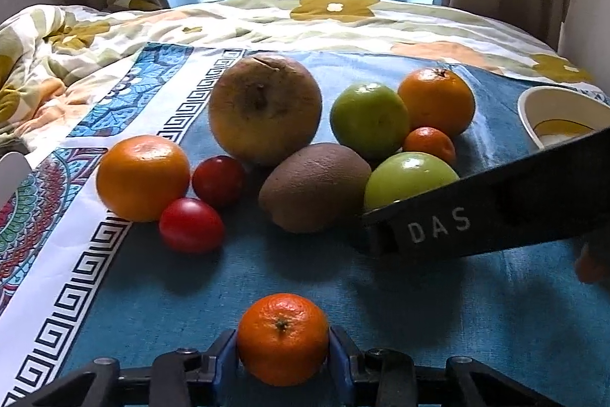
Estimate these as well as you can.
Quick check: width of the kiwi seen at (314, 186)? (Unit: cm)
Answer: 4.4 centimeters
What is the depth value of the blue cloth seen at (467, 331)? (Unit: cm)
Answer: 16.4 centimeters
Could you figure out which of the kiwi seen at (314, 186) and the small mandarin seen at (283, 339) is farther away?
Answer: the kiwi
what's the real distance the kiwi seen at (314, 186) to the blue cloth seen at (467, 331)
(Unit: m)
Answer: 0.106 meters
